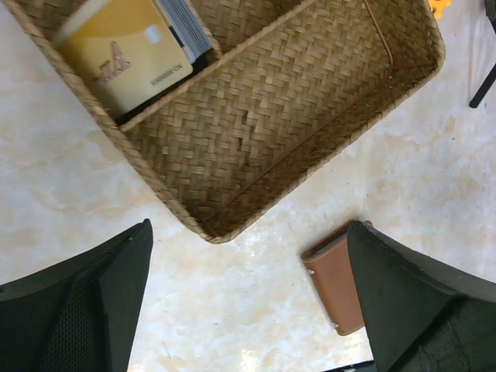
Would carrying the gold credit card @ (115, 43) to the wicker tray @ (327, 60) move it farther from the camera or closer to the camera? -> farther
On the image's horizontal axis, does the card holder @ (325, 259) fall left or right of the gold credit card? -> right
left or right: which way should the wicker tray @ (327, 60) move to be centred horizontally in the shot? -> left
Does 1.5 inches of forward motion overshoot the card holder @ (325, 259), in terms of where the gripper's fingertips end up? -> nope
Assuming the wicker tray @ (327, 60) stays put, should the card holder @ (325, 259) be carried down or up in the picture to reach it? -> up
